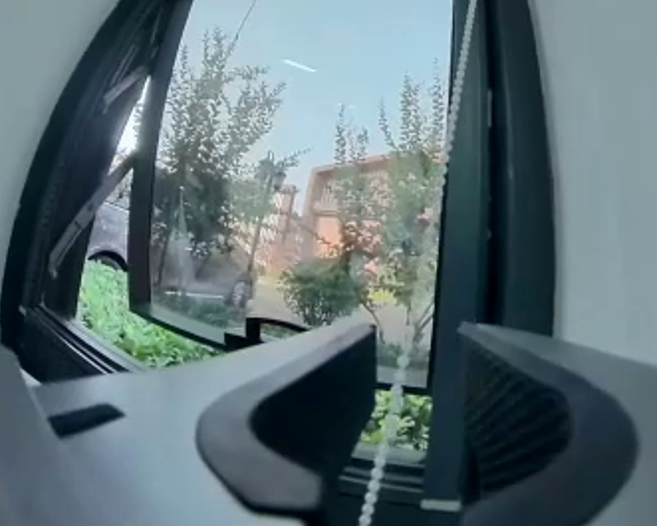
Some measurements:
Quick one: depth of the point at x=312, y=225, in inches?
20.0in

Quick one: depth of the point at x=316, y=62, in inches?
18.3in

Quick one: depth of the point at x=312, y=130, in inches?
19.1in

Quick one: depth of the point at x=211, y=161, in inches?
22.6in

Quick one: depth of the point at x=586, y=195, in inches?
5.1in

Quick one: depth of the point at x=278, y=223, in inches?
20.9in

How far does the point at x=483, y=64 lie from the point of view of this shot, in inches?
9.2in

